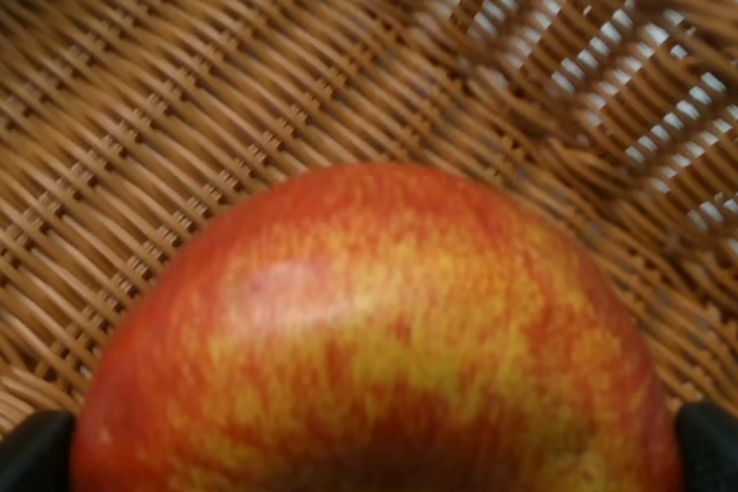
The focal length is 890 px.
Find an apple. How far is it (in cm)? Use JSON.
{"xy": [382, 348], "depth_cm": 9.5}
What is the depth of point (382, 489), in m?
0.100
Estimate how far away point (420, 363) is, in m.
0.095
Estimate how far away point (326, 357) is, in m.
0.095
